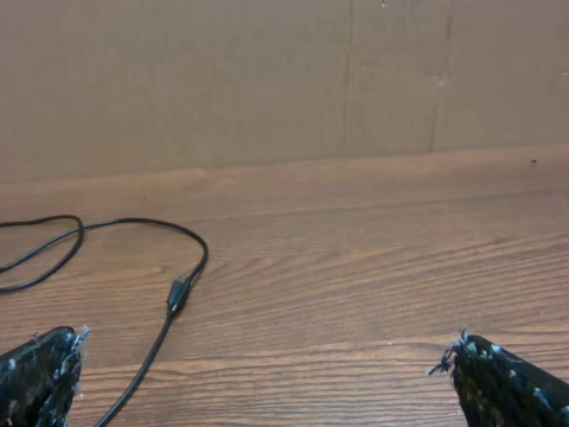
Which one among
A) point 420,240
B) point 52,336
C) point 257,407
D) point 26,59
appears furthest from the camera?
point 26,59

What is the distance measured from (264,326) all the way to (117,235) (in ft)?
0.761

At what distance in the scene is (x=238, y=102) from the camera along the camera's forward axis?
580mm

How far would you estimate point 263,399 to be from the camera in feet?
0.870

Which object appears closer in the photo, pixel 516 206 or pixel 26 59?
pixel 516 206

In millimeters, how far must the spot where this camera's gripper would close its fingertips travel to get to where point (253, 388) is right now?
200

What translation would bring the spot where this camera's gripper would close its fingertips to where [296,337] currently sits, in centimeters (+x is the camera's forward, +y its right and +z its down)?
(21.6, 1.4, 6.6)

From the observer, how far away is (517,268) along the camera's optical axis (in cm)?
37.8

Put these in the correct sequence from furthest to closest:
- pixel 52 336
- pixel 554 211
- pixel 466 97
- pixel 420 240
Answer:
1. pixel 466 97
2. pixel 554 211
3. pixel 420 240
4. pixel 52 336

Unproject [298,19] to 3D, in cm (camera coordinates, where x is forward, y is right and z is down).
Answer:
(53.4, 1.9, -26.9)

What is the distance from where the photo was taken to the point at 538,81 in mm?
610

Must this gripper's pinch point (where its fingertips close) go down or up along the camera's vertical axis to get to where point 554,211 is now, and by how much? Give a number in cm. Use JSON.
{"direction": "up", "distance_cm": 3.6}

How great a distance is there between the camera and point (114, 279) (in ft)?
1.247

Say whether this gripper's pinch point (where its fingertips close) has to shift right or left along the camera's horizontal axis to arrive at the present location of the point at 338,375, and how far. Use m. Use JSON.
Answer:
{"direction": "right", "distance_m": 0.043}

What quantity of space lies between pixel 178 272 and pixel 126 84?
1.054 ft

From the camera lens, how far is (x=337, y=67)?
57.0 cm

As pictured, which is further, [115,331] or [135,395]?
[115,331]

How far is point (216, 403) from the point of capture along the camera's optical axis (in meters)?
0.262

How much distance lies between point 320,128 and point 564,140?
0.423 m

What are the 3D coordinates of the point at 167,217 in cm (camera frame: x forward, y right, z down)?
(48.3, -14.8, 0.5)

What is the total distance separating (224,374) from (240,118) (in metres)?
0.407

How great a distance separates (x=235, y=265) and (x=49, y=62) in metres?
0.409

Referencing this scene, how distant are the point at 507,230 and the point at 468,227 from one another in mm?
41

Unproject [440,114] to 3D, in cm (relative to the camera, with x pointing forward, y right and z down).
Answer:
(61.9, 24.8, -15.8)

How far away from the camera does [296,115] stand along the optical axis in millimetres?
598

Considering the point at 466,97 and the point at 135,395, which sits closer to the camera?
the point at 135,395

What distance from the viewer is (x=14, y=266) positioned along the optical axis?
405 millimetres
